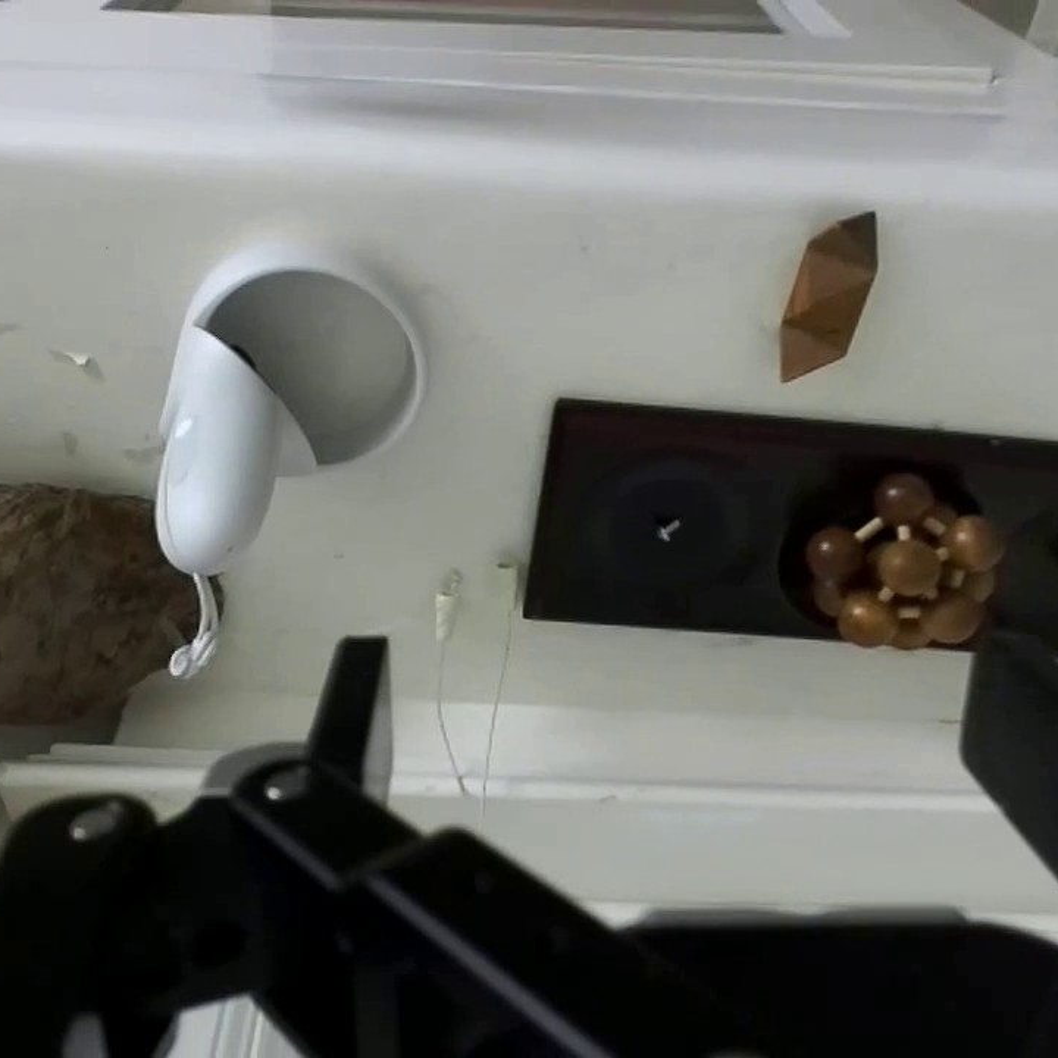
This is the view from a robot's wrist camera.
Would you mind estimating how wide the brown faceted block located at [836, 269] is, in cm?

About 2.6 cm

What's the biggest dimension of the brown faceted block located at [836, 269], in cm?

About 6.0 cm

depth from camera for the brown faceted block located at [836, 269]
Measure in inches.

About 15.4 in

